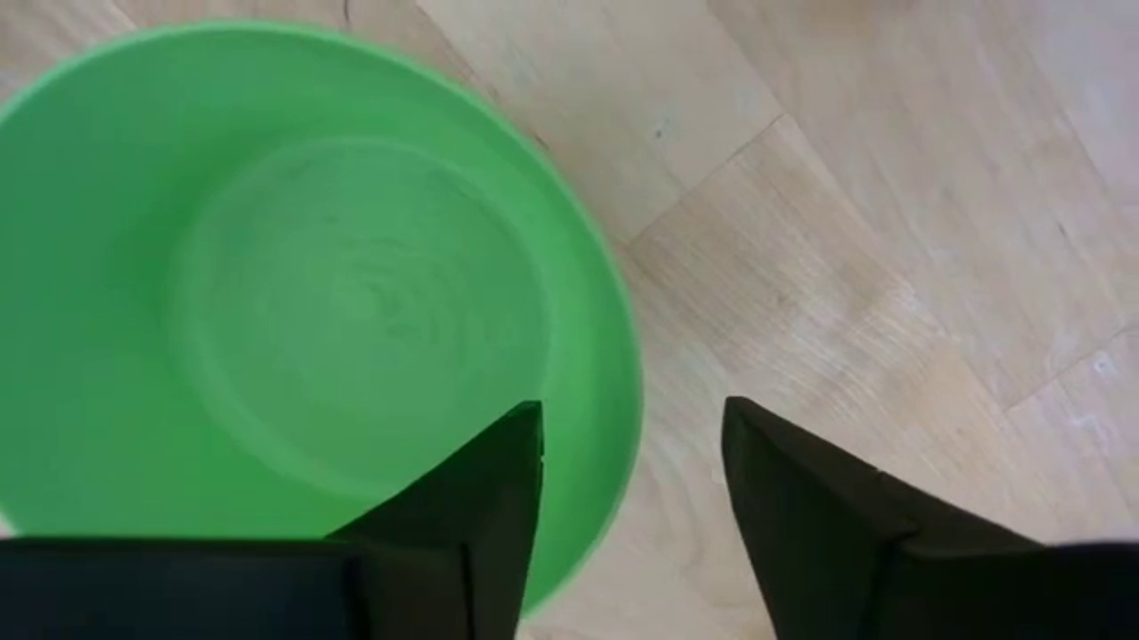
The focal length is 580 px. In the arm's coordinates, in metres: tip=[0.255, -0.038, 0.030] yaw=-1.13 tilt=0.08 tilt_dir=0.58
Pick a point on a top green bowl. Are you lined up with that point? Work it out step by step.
Top green bowl: pixel (310, 278)
Spot straight below the gripper: (627, 417)
Offset right in the image: about -0.071 m
Offset up in the image: about 0.021 m
Image right, in the arm's axes = (cos(yaw), sin(yaw)) = (cos(-1.13), sin(-1.13)) = (0.427, -0.904)
Image up, in the arm's axes = (-sin(yaw), cos(yaw)) = (0.904, 0.427)
Move = offset right * image right + offset up * image up = -0.071 * (0.427, -0.904) + 0.021 * (0.904, 0.427) = (-0.011, 0.073) m
New position = tip + move = (0.255, -0.038) + (-0.011, 0.073) = (0.244, 0.035) m
Distance to move = sqrt((-0.011)^2 + 0.073^2) = 0.074 m
Lined up (within 0.02 m)? 0.074 >= 0.02, so no
